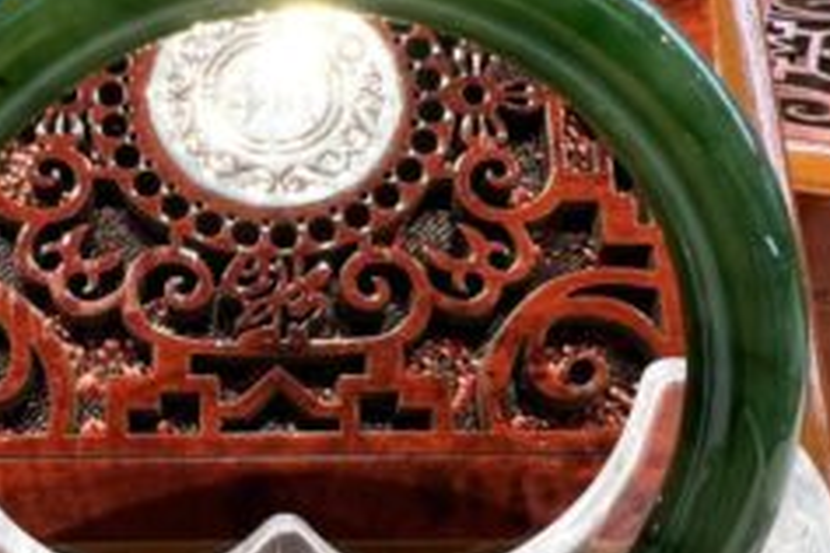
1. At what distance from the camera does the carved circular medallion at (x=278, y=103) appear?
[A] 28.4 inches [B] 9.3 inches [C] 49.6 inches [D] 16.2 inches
B
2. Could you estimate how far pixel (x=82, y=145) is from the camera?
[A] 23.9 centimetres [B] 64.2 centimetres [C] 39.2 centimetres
A
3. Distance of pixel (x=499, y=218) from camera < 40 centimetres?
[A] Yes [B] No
A
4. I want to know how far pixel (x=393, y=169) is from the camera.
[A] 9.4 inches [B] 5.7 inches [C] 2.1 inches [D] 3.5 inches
A
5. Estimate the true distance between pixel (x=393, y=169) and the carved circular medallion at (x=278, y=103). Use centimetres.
1.4 centimetres.
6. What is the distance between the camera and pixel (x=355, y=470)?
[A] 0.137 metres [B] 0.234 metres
B
